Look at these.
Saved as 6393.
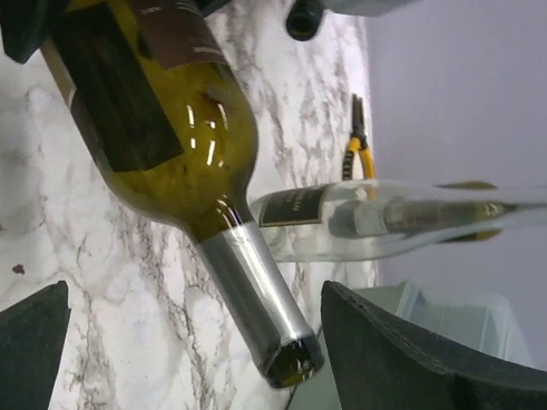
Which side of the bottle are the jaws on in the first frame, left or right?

right

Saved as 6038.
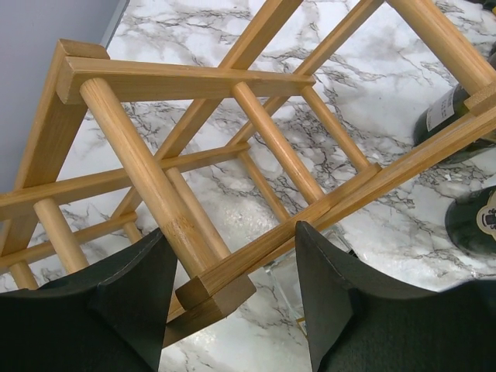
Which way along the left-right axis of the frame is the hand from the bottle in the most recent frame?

left

